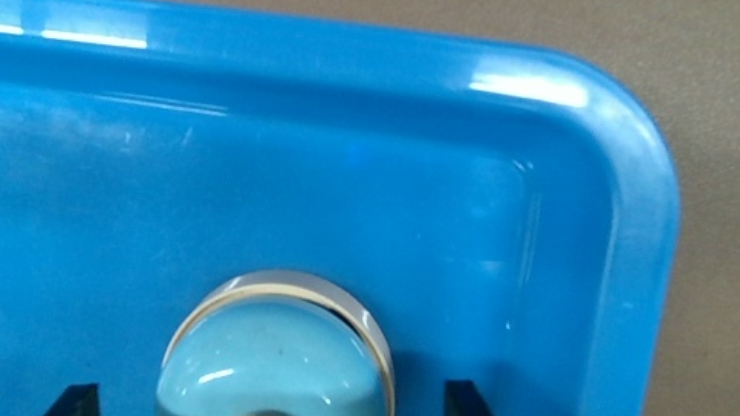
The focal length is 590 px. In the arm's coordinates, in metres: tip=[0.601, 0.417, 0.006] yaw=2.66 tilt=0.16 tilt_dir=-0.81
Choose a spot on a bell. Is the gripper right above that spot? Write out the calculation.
Bell: pixel (275, 375)
Going straight down, the gripper lands at: (271, 393)
Error right in the image ≈ 0.007 m
Error up in the image ≈ 0.017 m
Image right, in the arm's axes = (cos(yaw), sin(yaw)) = (cos(2.66), sin(2.66)) = (-0.886, 0.463)
Image up, in the arm's axes = (-sin(yaw), cos(yaw)) = (-0.463, -0.886)
Move = error right × image right + error up × image up = 0.007 × (-0.886, 0.463) + 0.017 × (-0.463, -0.886) = (-0.014, -0.012) m
Goal = tip + move = (0.601, 0.417) + (-0.014, -0.012) = (0.587, 0.405) m
Length of the move = √((-0.014)² + (-0.012)²) = 0.018 m
Lined up (within 0.02 m)? 0.018 < 0.02, so yes
